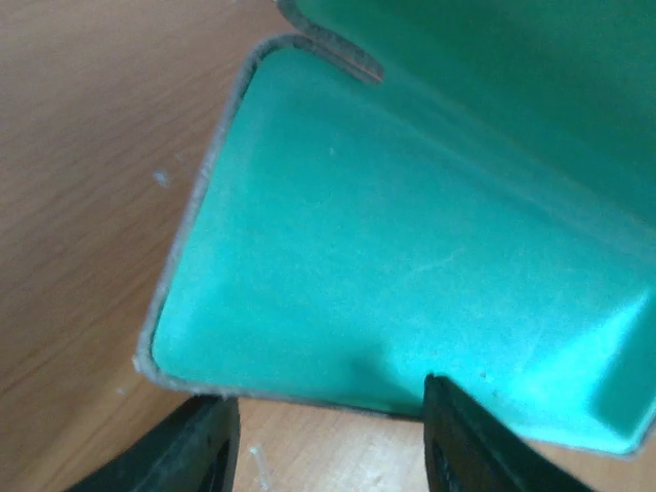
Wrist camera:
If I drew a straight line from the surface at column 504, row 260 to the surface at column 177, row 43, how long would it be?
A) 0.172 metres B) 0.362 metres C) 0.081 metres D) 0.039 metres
A) 0.172 metres
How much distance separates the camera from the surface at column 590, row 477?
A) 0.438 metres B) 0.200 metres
B) 0.200 metres
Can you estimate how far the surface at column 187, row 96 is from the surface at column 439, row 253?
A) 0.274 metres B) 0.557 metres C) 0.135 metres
C) 0.135 metres
